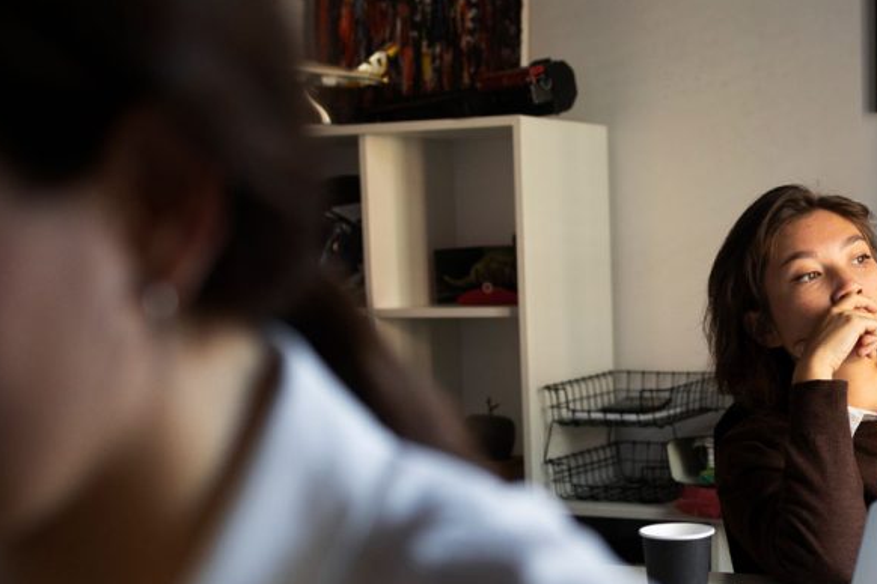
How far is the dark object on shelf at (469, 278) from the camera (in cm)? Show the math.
Opposite edges: (431, 273), (517, 273)
Real span ≈ 20.4 cm
Apparent span = 517 - 431 = 86 px
Focal length ≈ 1500 px
Distance = focal length · real span / apparent span = 1500 · 20.4 / 86 = 355.8 cm
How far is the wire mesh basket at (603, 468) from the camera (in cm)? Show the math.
Opposite edges: (546, 471), (671, 471)
Real span ≈ 29.5 cm
Apparent span = 671 - 546 = 125 px
Distance = focal length · real span / apparent span = 1500 · 29.5 / 125 = 354.0 cm
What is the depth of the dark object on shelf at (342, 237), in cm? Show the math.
Opposite edges: (355, 173), (358, 297)
Real span ≈ 30.1 cm
Apparent span = √((358 - 355)² + (297 - 173)²) = 124 px
Distance = focal length · real span / apparent span = 1500 · 30.1 / 124 = 364.1 cm
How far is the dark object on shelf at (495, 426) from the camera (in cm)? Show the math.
Opposite edges: (470, 413), (511, 460)
Real span ≈ 14.7 cm
Apparent span = √((511 - 470)² + (460 - 413)²) = 62 px
Distance = focal length · real span / apparent span = 1500 · 14.7 / 62 = 355.6 cm
